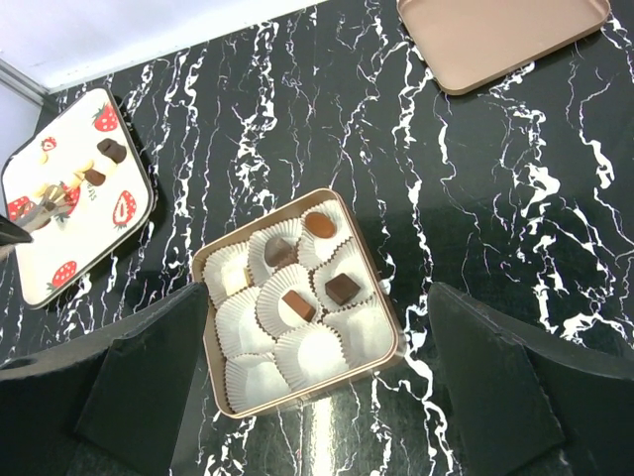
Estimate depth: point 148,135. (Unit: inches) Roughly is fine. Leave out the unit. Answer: 25
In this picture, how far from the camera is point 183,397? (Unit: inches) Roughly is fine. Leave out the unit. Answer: 5
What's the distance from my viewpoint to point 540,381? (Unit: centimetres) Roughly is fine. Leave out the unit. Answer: 7
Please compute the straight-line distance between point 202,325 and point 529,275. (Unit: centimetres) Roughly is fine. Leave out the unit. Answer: 32
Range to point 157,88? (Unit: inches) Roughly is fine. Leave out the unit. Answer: 26
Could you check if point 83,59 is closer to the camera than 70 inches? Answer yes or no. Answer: yes
